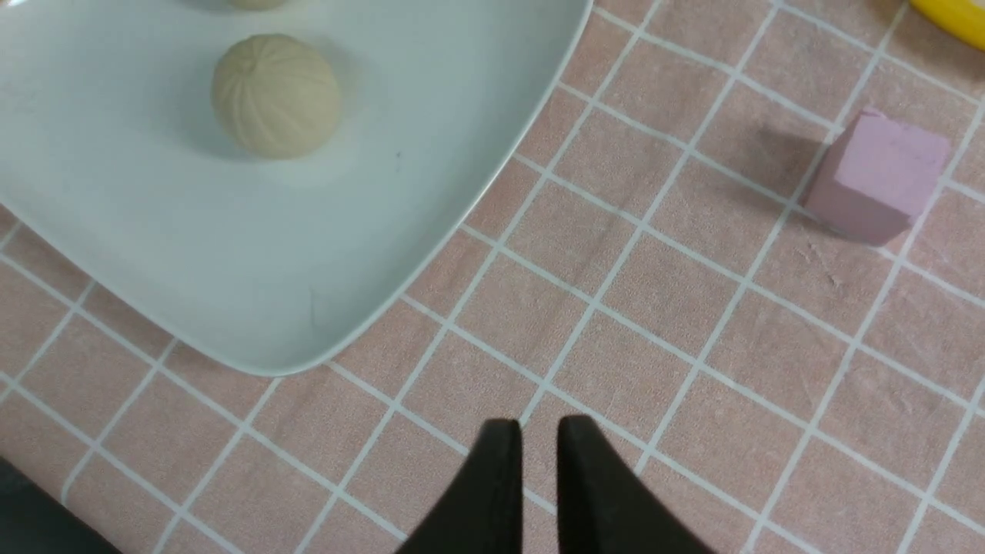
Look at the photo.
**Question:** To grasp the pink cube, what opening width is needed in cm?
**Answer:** It measures about 4.1 cm.

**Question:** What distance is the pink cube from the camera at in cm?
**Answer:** About 26.0 cm from the camera.

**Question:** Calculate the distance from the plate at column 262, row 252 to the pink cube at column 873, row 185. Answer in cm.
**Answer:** It comes to 24.6 cm.

